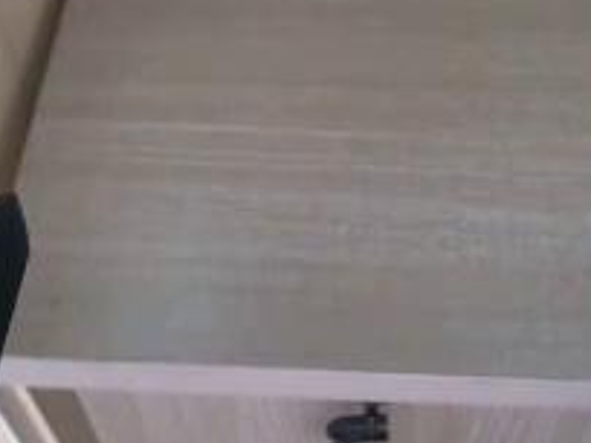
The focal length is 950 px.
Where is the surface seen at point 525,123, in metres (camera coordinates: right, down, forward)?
(0.107, -0.045, 0.458)

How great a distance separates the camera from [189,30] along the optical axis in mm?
493

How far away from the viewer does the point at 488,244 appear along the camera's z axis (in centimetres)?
41.7

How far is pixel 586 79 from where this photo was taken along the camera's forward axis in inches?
18.63

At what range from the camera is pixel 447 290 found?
0.403m

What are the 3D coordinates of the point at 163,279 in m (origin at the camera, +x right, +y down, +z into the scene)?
(-0.057, 0.026, 0.409)

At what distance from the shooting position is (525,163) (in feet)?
1.455

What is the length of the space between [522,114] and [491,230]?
70mm

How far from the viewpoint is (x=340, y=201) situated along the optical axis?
431mm

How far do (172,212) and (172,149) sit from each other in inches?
1.43

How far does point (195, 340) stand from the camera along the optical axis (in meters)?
0.391

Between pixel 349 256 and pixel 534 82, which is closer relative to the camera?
pixel 349 256

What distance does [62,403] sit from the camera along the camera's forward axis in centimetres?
56.1

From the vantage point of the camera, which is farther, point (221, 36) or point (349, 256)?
point (221, 36)

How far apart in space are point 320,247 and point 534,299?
0.092 m

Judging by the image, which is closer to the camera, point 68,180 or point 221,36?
point 68,180

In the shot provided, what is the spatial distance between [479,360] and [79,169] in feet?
0.647

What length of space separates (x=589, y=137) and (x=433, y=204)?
0.278 feet

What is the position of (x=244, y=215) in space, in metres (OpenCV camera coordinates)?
(-0.024, -0.001, 0.426)

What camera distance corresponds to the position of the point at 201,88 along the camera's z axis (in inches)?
18.52
